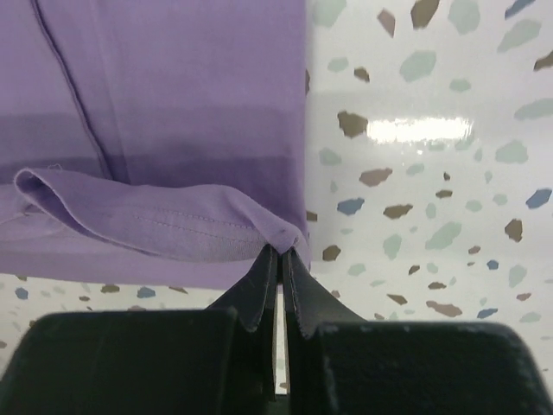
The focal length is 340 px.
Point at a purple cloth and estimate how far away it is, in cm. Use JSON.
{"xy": [152, 116], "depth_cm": 20.4}
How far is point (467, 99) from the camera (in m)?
0.19
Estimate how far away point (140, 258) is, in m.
0.23
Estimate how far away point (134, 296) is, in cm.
29.6
